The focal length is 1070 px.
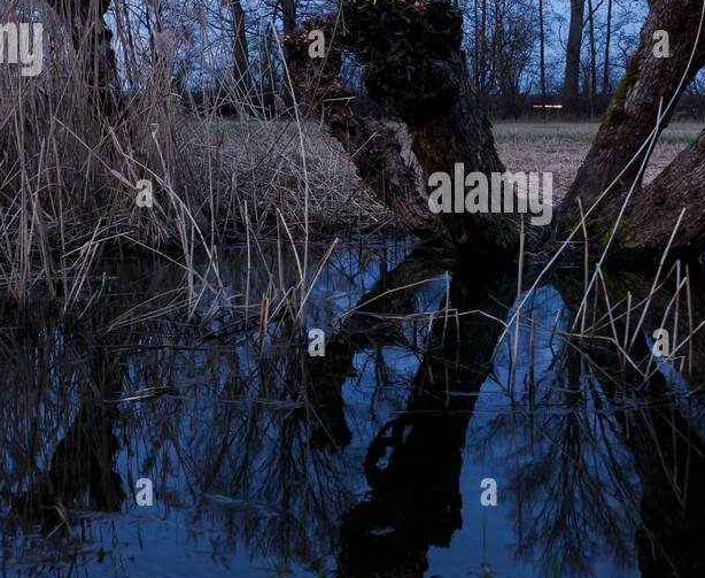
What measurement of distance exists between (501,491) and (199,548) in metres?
0.71

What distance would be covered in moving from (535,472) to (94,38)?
411cm

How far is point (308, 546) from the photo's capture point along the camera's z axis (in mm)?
2256

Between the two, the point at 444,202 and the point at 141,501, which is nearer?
the point at 141,501

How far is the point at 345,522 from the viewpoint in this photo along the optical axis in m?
2.38

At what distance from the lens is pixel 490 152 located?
564cm

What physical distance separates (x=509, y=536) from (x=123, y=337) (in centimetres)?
228

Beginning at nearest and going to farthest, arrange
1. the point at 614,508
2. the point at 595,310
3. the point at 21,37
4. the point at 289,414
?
the point at 614,508 → the point at 289,414 → the point at 595,310 → the point at 21,37

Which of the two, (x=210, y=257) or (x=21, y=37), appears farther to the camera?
(x=21, y=37)

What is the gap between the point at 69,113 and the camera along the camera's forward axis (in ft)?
18.5

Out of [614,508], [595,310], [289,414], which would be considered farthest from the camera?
[595,310]

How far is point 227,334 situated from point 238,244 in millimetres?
2417

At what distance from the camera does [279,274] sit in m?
4.26

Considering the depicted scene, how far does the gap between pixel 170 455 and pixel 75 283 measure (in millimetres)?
1963

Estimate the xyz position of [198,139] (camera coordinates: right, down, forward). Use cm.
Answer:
(-88, -87, 634)

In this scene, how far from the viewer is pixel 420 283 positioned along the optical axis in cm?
520

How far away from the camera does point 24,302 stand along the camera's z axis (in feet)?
15.4

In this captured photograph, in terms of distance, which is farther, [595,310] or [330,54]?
[330,54]

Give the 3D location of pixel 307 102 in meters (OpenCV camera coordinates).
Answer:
(-0.22, -0.92, 5.35)

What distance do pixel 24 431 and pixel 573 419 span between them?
153cm

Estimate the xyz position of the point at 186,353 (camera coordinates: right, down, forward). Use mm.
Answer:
(-583, 227, 3949)

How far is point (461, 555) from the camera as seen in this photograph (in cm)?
218

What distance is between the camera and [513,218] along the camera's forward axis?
584 cm
